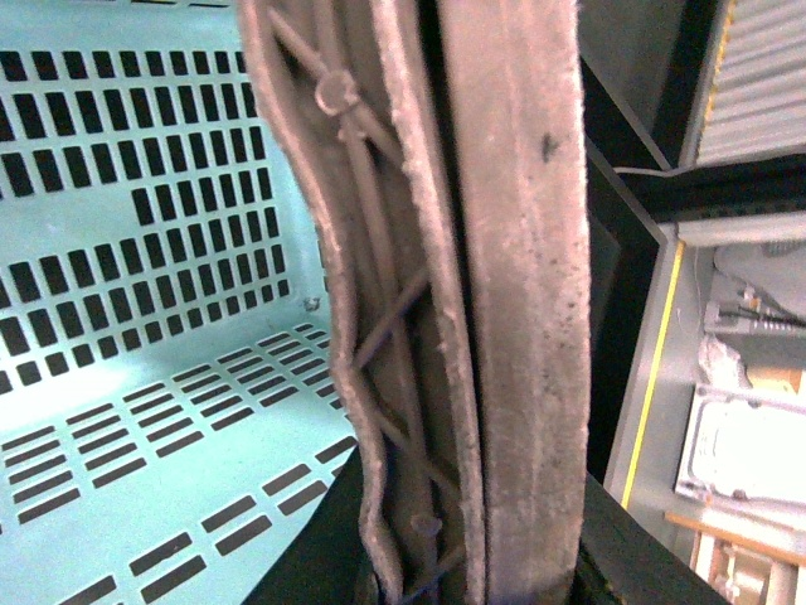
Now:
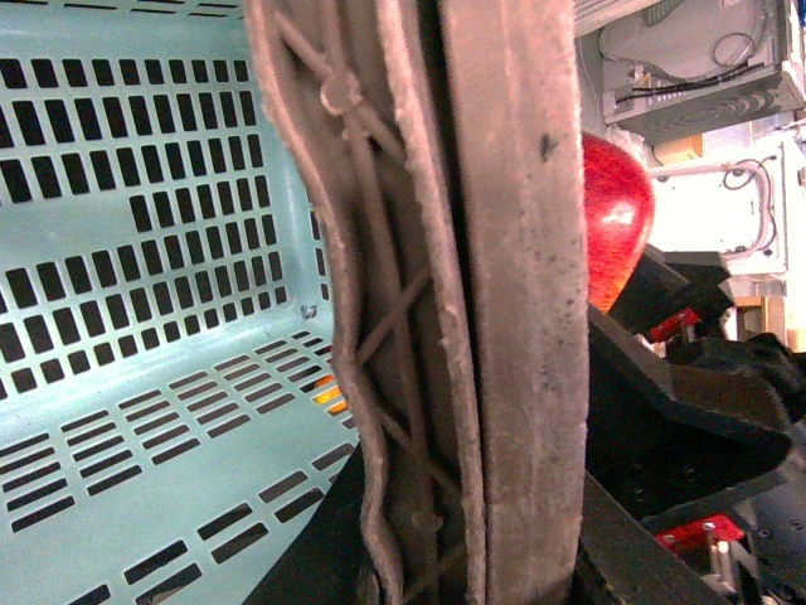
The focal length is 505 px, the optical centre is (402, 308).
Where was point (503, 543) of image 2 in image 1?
moved
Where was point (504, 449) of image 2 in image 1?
moved
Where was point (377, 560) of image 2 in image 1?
moved
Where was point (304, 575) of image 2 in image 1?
on the gripper
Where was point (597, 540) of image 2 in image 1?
on the gripper
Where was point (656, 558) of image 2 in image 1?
on the gripper
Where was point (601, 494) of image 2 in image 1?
on the gripper
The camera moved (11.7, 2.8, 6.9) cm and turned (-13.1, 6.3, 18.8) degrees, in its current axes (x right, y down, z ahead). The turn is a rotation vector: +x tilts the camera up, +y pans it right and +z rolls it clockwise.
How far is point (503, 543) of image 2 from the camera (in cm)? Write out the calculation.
Same point in image 1: it moved, so can't triangulate
Depth by eye ≈ 6.5 cm
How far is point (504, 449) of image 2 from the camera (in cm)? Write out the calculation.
Same point in image 1: it moved, so can't triangulate
Depth by eye ≈ 6.5 cm
